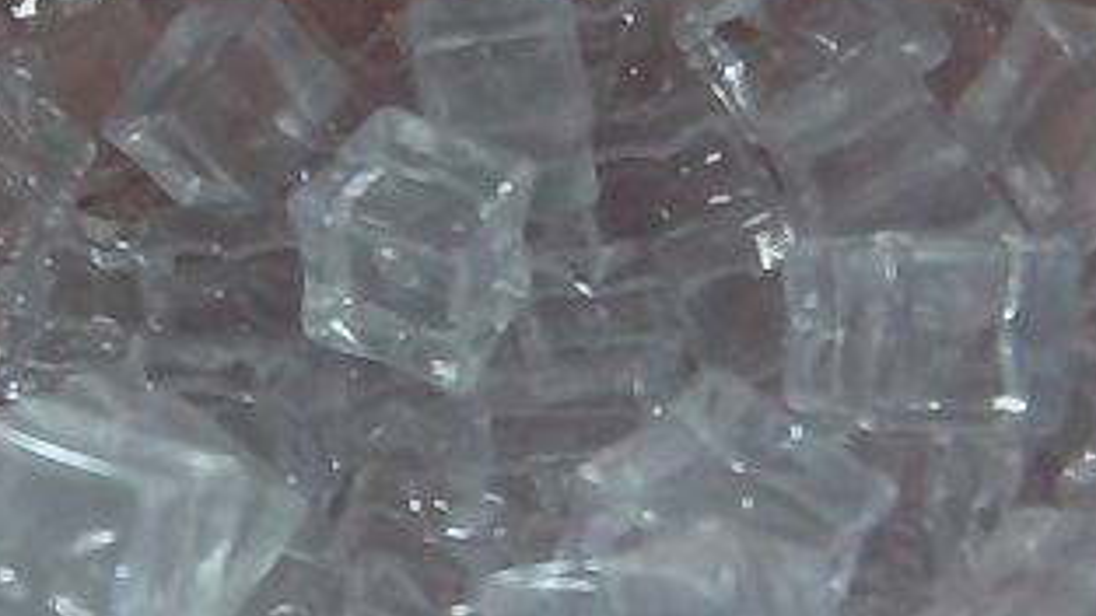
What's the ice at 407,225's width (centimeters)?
About 3 cm across.
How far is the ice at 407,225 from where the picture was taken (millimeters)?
It's 191 mm away.
